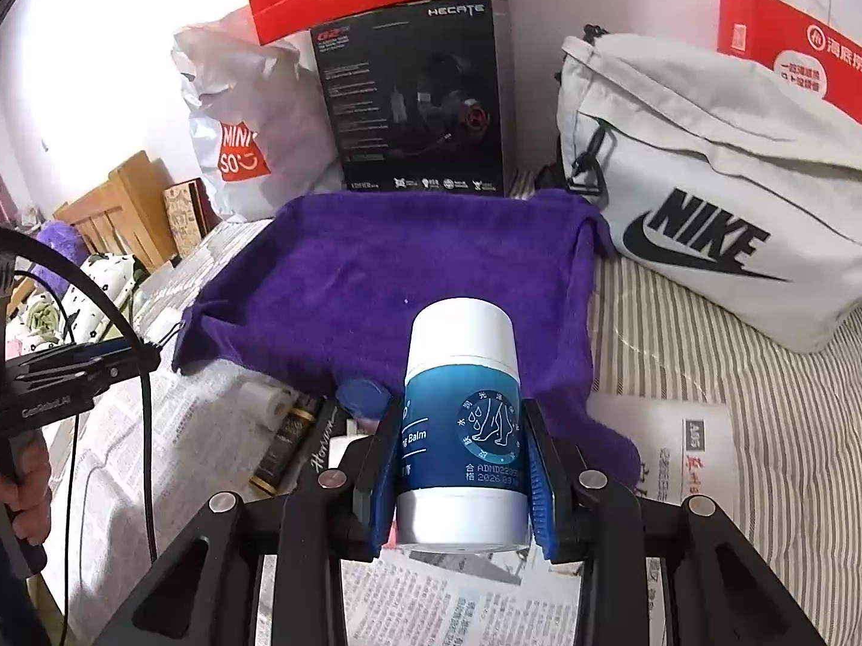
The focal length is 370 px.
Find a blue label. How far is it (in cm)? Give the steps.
Location: (459, 422)
Endpoints: (401, 427), (519, 429)
Span in pixels = sqrt((519 - 401)^2 + (429 - 427)^2) = 118 px
Actual span ≈ 3.2 cm
Depth = focal length * actual span / span in pixels = 370 * 3.2 / 118 = 10.0 cm
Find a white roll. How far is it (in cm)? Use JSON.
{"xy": [266, 403], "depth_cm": 21.2}
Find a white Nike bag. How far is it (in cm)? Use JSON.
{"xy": [737, 183], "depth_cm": 19.7}
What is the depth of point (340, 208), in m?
0.384
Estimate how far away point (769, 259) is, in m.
0.194
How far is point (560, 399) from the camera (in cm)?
17.9
